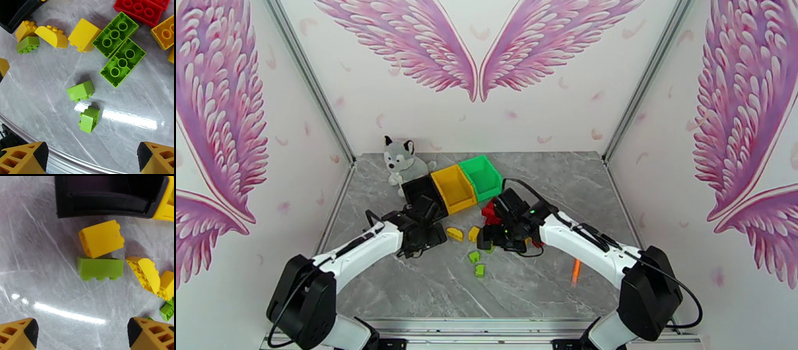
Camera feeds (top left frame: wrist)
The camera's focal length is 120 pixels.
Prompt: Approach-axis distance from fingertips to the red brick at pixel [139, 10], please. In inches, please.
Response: About 4.0 in.

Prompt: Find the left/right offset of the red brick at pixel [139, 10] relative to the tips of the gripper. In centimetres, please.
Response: 6.0 cm right.

